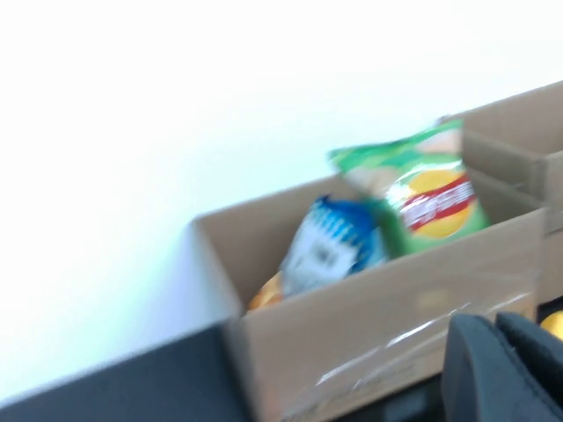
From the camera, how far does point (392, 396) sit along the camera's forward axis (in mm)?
523

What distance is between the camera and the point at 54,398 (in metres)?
0.600

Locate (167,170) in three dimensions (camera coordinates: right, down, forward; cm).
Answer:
(-12.1, -5.2, 58.3)

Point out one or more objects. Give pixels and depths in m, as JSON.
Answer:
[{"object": "blue bag", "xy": [334, 247], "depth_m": 0.502}, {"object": "green bag", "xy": [422, 188], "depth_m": 0.482}]

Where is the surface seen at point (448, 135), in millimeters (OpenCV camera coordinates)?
(161, -78, 508)

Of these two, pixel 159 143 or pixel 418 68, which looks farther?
pixel 418 68

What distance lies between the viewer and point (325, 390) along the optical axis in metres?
0.488

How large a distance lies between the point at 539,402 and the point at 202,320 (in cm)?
61.2

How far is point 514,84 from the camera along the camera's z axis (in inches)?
27.81

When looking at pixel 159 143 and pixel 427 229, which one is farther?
pixel 159 143

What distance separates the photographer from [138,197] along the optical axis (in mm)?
583

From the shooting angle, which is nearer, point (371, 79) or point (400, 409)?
point (400, 409)

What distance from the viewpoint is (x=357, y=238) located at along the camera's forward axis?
497 mm

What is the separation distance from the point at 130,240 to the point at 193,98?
174 millimetres

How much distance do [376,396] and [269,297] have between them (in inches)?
5.74

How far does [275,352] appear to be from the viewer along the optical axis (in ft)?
1.468

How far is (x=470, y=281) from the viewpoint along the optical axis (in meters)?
0.502

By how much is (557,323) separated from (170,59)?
0.476m
